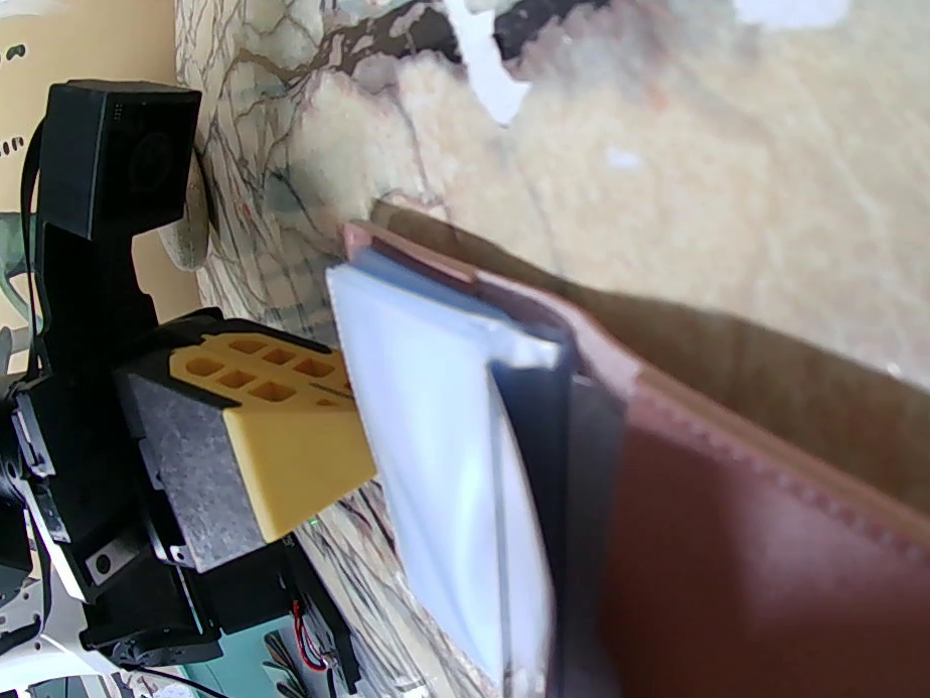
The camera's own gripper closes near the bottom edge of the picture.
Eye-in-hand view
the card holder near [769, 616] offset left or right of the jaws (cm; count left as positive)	-2.4
